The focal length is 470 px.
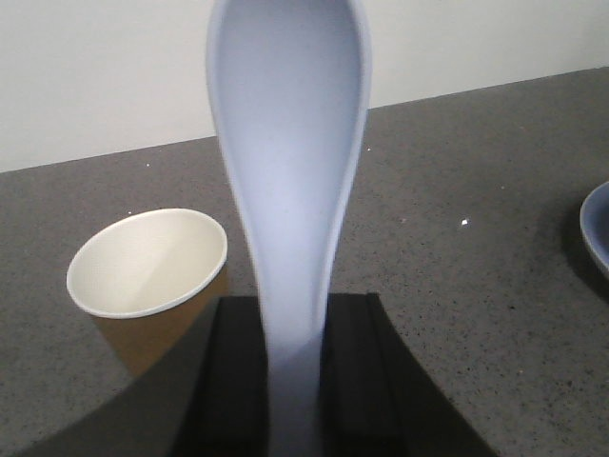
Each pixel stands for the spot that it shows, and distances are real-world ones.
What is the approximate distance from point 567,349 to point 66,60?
604 millimetres

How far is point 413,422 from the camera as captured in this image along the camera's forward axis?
0.069 meters

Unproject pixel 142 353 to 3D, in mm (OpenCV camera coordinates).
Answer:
(-83, 79, 259)

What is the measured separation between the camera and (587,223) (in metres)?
0.409

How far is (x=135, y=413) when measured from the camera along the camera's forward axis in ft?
0.220

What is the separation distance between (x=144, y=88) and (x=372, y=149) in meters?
0.310

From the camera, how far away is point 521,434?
11.58 inches

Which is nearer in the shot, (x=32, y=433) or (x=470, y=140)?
(x=32, y=433)

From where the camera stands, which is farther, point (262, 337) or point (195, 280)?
point (195, 280)

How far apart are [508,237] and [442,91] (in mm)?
347

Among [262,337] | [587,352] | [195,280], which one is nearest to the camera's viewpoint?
[262,337]

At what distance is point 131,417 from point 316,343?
1.65 inches

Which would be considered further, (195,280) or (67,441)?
(195,280)

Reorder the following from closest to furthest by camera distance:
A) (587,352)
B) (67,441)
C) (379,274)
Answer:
(67,441) < (587,352) < (379,274)

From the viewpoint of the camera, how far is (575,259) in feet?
1.353

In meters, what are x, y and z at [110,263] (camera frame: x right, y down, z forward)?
(-0.114, 0.034, 0.295)

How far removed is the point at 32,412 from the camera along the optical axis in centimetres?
33.7

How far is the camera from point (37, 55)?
1.879ft

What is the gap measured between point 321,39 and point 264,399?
0.241ft

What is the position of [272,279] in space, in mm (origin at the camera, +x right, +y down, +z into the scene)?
(-4, 15, 99)

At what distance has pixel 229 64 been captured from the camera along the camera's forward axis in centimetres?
10.3

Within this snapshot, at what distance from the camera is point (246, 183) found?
4.08 inches

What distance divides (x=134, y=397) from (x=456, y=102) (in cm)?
70.2
